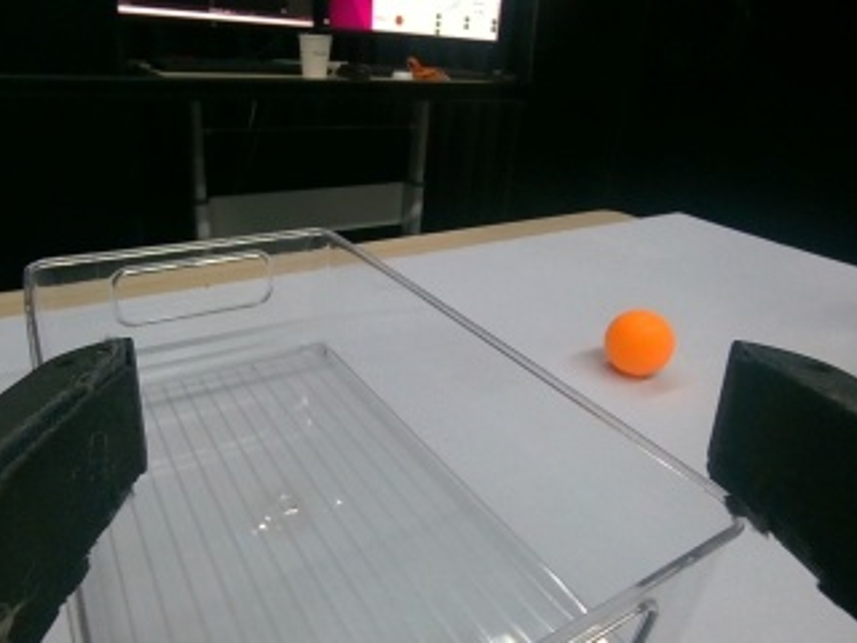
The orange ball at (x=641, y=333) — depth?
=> 34.9 cm.
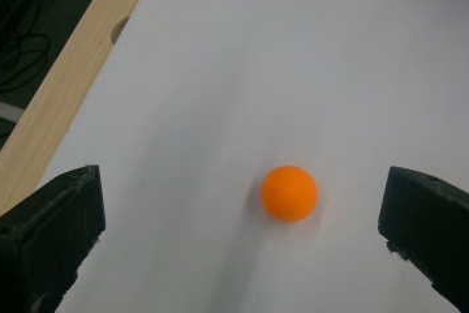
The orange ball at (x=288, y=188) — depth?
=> 19.3 cm.
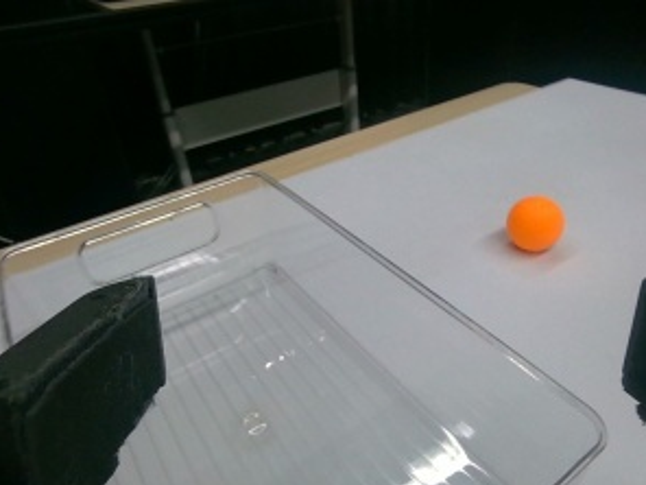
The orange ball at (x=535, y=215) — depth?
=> 33.7 cm.
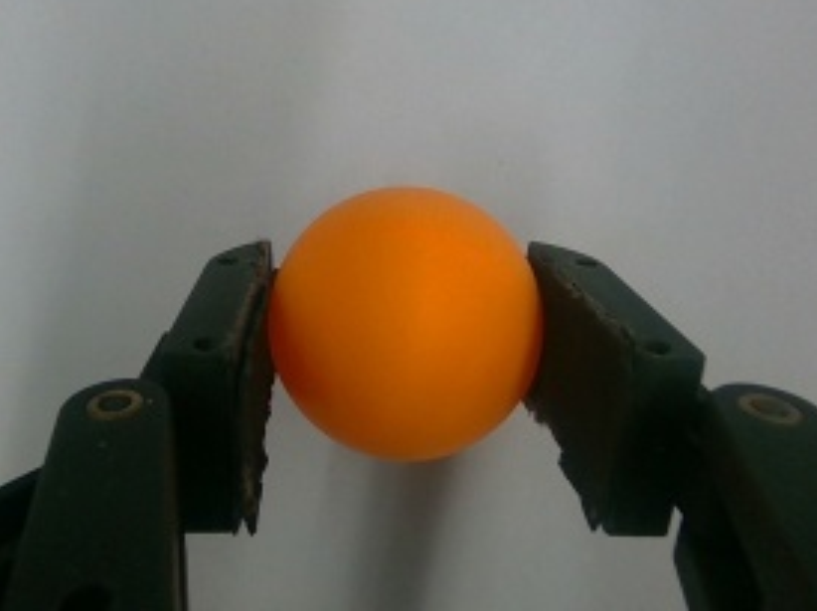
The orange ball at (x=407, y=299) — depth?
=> 7.8 cm.
